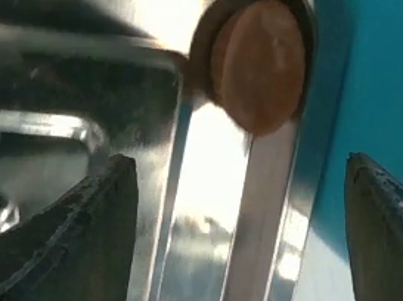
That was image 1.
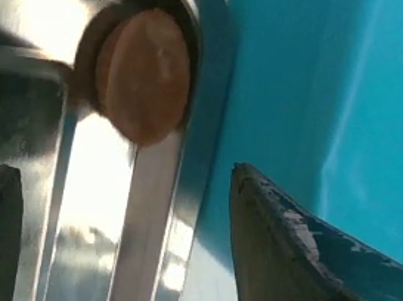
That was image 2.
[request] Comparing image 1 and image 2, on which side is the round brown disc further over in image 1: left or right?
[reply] Right.
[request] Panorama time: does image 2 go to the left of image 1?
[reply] No.
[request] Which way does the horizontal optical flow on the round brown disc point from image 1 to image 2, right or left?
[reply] Left.
